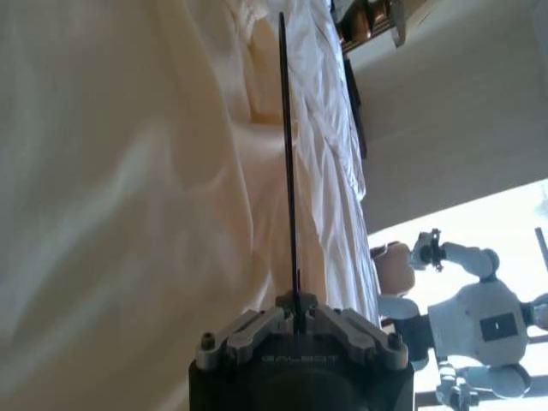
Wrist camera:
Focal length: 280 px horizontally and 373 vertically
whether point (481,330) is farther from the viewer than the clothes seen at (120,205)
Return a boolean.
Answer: True
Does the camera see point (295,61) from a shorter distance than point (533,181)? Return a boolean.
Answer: True
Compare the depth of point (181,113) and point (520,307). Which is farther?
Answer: Point (520,307).
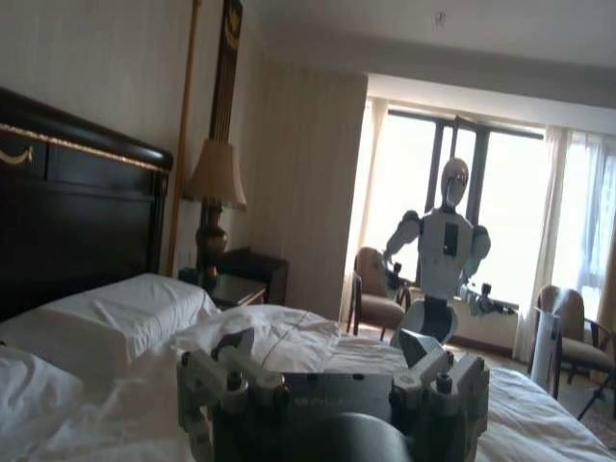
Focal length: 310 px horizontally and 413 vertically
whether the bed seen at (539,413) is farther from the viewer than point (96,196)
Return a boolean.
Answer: False
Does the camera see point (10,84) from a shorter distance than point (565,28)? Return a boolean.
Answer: True
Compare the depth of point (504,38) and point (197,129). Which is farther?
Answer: Point (504,38).
